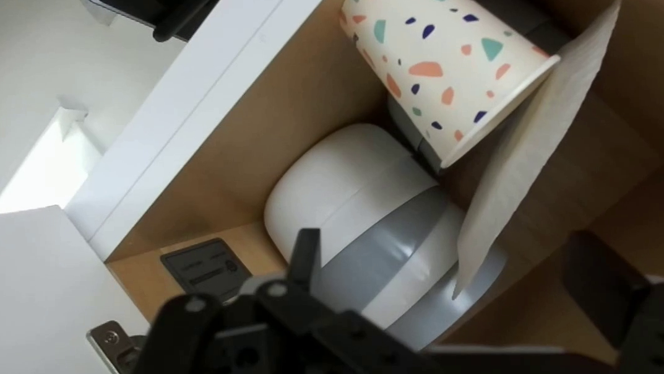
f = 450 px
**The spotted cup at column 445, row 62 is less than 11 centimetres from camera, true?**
no

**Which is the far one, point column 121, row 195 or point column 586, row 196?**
Of point column 121, row 195 and point column 586, row 196, the one farther from the camera is point column 586, row 196.

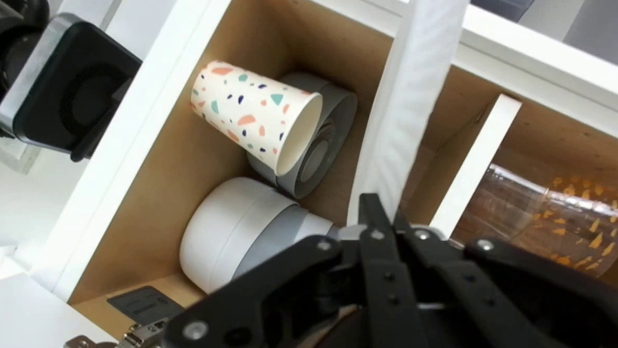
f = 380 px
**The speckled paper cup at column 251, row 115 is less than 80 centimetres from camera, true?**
yes

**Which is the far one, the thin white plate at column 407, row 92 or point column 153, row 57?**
Of the thin white plate at column 407, row 92 and point column 153, row 57, the one farther from the camera is point column 153, row 57.

